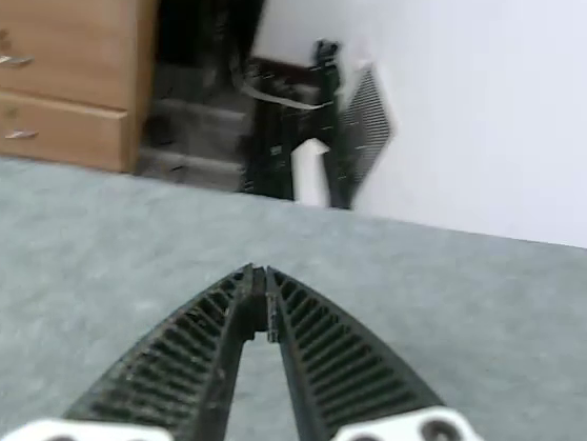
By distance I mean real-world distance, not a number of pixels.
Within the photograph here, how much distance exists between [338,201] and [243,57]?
0.635m

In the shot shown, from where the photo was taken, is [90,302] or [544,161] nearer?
[90,302]

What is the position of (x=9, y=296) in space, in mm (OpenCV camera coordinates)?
(-184, 49, 313)

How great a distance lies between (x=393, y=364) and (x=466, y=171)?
2.189 ft

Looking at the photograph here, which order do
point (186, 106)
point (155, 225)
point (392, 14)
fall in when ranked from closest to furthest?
point (155, 225), point (392, 14), point (186, 106)

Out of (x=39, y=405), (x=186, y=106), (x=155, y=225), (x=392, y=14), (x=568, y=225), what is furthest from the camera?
(x=186, y=106)

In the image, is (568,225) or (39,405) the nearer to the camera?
(39,405)

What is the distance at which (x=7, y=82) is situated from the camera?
0.973 metres

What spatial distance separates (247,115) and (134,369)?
1494 mm

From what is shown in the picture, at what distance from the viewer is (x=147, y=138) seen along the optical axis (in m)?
1.391

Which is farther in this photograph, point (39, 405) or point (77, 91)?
point (77, 91)

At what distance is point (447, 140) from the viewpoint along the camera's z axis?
0.763 metres

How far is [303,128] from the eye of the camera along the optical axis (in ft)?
4.383

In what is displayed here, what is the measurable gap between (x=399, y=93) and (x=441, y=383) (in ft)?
2.326

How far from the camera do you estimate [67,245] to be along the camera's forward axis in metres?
0.345

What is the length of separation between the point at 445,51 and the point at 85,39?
66.0cm

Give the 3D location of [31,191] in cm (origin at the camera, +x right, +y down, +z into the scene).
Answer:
(-19.9, -2.2, 36.5)

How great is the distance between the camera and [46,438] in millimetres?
75

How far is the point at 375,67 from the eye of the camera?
1.060m

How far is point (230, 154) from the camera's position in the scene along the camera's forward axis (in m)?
1.424

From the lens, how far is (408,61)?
0.911 m

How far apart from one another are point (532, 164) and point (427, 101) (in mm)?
290

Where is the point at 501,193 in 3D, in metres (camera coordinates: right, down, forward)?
(0.275, -0.036, 0.632)
